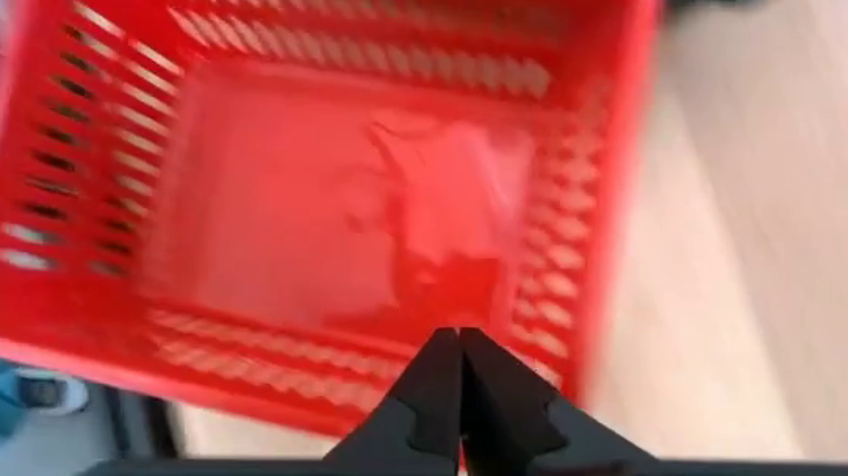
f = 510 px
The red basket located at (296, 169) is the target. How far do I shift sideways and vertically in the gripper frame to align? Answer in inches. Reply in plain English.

The alignment correction needed for the red basket located at (296, 169) in the gripper's own frame is 1.9in left and 1.0in up.

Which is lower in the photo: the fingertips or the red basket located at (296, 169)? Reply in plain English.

In the photo, the fingertips appear lower than the red basket located at (296, 169).

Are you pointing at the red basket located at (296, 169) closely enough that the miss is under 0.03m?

Nope.

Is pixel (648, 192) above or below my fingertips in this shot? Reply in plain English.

Pixel (648, 192) appears above the fingertips in the shot.

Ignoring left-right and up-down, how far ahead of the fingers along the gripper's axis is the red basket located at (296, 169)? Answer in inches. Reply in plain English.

In the gripper's forward direction, the gap from the tips to the red basket located at (296, 169) measures 3.0in.

